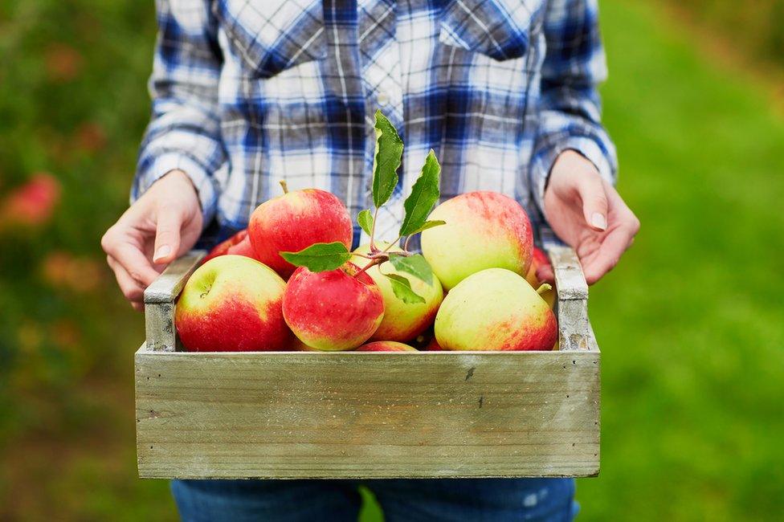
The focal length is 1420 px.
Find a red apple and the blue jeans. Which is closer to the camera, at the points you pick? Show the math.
Red apple: at (233, 307), depth ≈ 101.7 cm
Blue jeans: at (384, 491), depth ≈ 123.8 cm
Comparison: 101.7 < 123.8
Closer to the camera: red apple
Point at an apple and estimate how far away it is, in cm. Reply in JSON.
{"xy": [495, 315], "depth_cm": 101.6}
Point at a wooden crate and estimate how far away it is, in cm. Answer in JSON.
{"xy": [367, 403], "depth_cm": 98.9}
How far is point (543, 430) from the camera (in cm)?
99.4
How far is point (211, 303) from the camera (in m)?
1.03
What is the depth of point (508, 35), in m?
1.19
